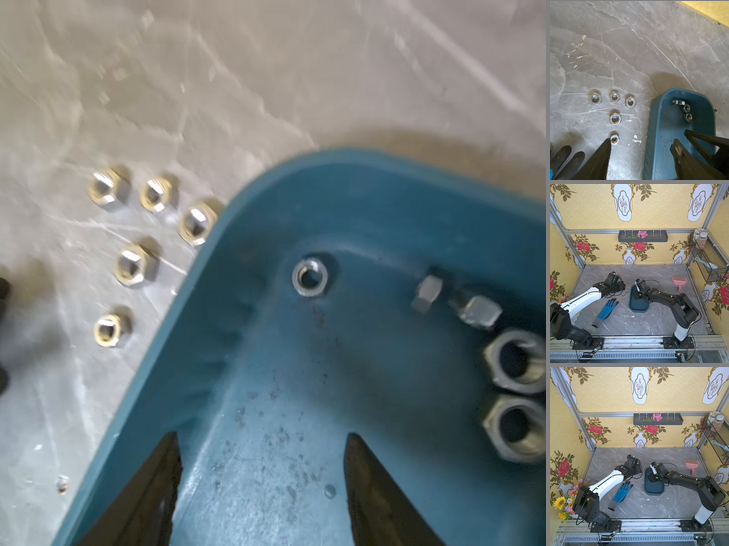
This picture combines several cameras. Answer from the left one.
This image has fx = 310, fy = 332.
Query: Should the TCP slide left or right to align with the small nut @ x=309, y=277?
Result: Easy: right.
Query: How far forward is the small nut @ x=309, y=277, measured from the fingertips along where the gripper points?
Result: 8.6 centimeters more.
